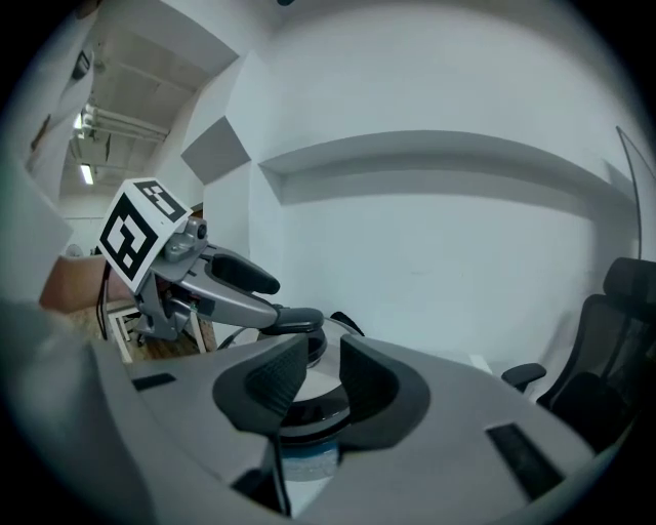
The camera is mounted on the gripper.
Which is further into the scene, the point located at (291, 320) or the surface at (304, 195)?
The more distant is the surface at (304, 195).

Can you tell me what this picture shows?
A fisheye view looks past a gripper's dark jaws at a round object, with another grey gripper carrying a black-and-white marker cube on the left and a black chair on the right.

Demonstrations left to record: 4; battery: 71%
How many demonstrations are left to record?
There are 4 demonstrations left to record.

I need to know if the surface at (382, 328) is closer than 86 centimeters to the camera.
Yes

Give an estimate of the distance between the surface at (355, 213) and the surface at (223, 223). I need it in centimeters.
About 56.0 centimeters, straight-line.

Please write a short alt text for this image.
Two grippers meet over a round object in a white-walled room.

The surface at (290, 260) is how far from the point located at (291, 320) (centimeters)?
About 52.3 centimeters.

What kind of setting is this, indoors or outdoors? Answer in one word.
Indoors

